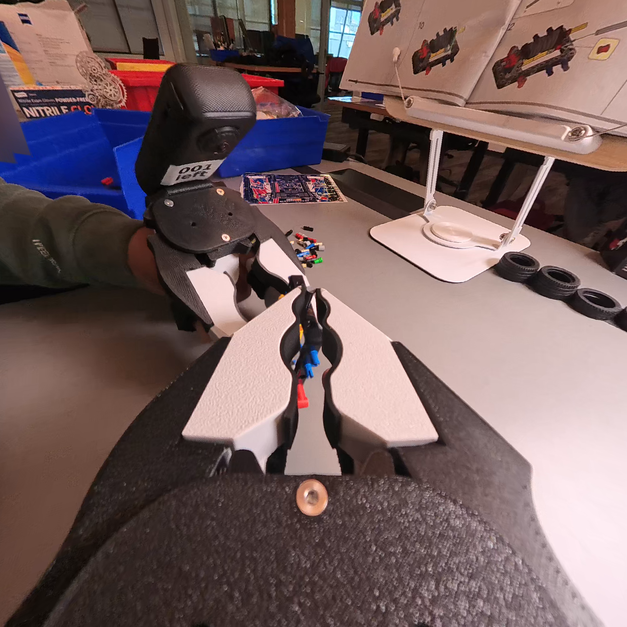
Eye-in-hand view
Compare point column 488, row 445 with point column 379, row 251: which one is closer to the camera?
Answer: point column 488, row 445
What's the distance to point column 170, row 164 from the camera position in meters? Digits only.
Answer: 0.153
Which is closest to the camera between point column 593, row 270 and point column 523, row 421?
Answer: point column 523, row 421
the depth at point column 376, row 373 in meters? Digits only.
Answer: 0.081
What depth would a depth sensor at the camera report for point column 603, row 321 in meters? Digits only.
Answer: 0.298
Point column 376, row 373 is how far from point column 379, row 251 in meters? Digits only.
Answer: 0.332
What is the true 3D distance from point column 523, row 421 to point column 593, row 270 in meters? Digits only.
Answer: 0.323
